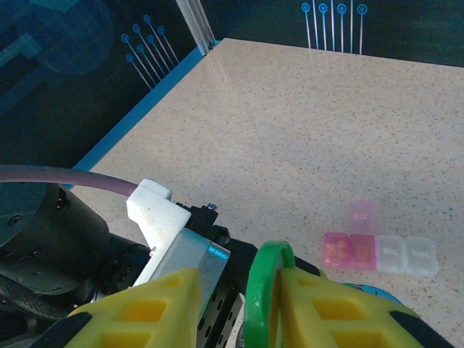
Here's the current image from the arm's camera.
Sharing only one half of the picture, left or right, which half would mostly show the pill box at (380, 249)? right
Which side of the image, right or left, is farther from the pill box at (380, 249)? left
